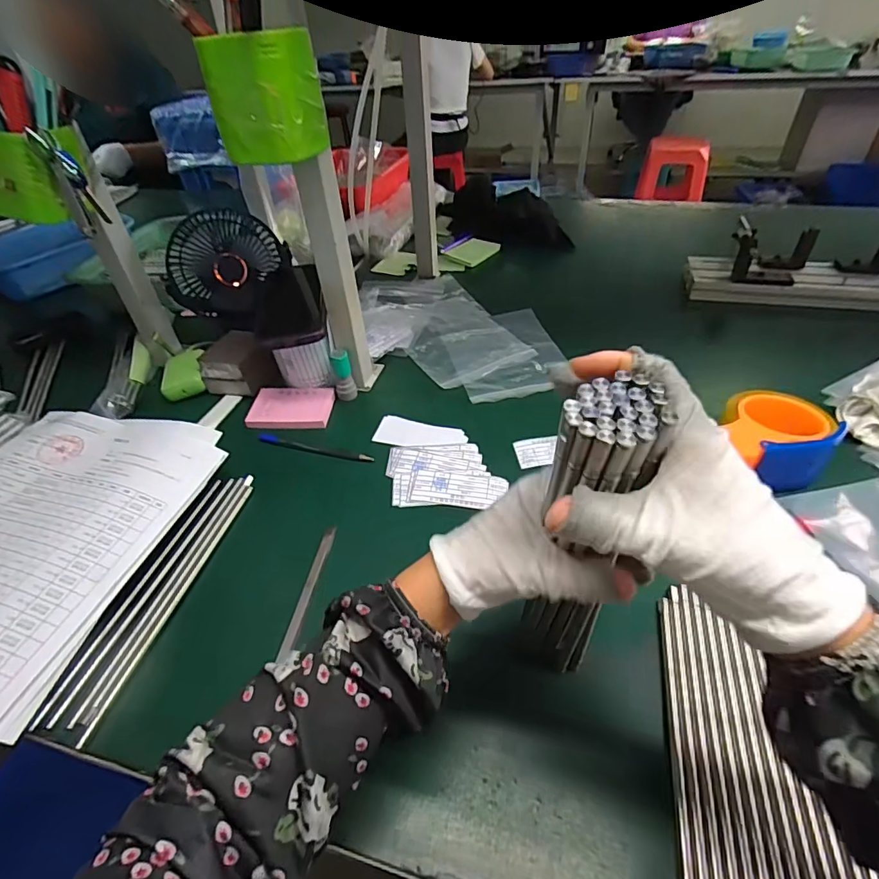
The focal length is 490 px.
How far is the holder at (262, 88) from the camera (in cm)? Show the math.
Edges: (251, 32), (275, 165)
Physical span ≈ 10.9 cm
Span in pixels = √((275 − 251)² + (165 − 32)²) = 135 px
Depth = focal length × physical span / span in pixels = 490 × 10.9 / 135 = 39.6 cm
